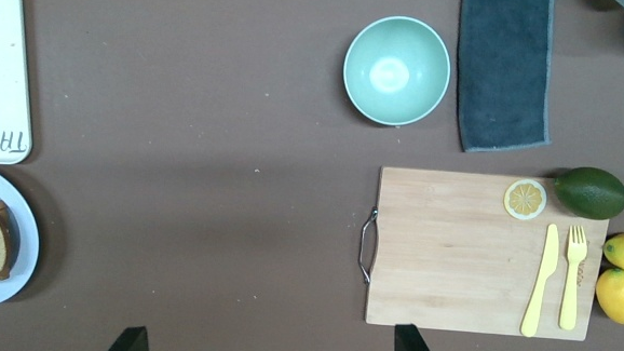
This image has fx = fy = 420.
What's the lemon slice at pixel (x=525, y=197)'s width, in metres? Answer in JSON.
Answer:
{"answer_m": 0.059}
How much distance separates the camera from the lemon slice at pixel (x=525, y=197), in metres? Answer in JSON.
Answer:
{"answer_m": 0.585}
